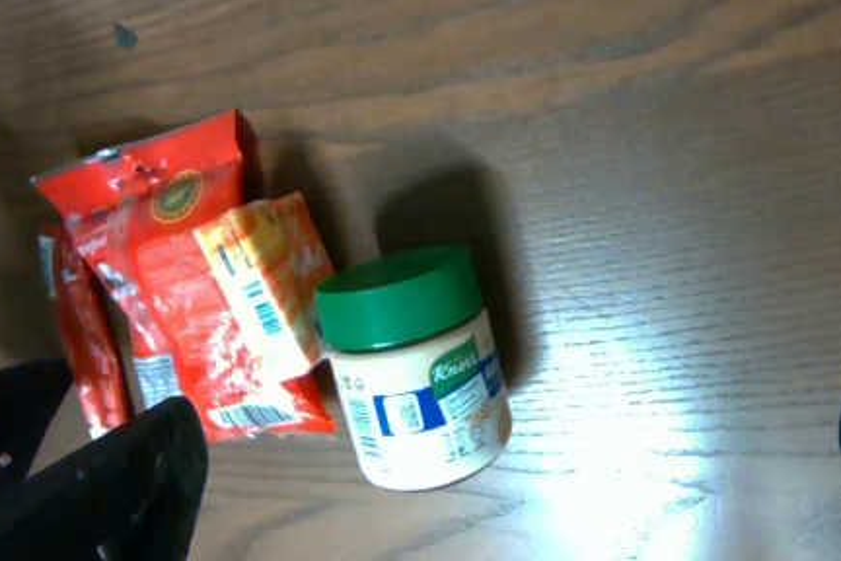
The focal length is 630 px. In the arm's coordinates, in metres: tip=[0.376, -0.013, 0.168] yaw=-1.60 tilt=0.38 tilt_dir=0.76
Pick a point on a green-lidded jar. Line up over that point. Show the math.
Green-lidded jar: at (402, 310)
Going straight down, the gripper lands at: (624, 224)
Gap right in the picture ~ -0.074 m
Gap up in the picture ~ -0.025 m
Picture right, in the arm's axes = (cos(yaw), sin(yaw)) = (cos(-1.60), sin(-1.60)) = (-0.029, -1.000)
Picture up, in the arm's axes = (-sin(yaw), cos(yaw)) = (1.000, -0.029)
Move = gap right * picture right + gap up * picture up = -0.074 * (-0.029, -1.000) + (-0.025) * (1.000, -0.029) = (-0.023, 0.075) m
Target = tip + move = (0.376, -0.013) + (-0.023, 0.075) = (0.353, 0.062) m
Distance to move = sqrt((-0.023)**2 + 0.075**2) = 0.078 m
Lined up before the move (within 0.02 m)? 0.078 >= 0.02, so no
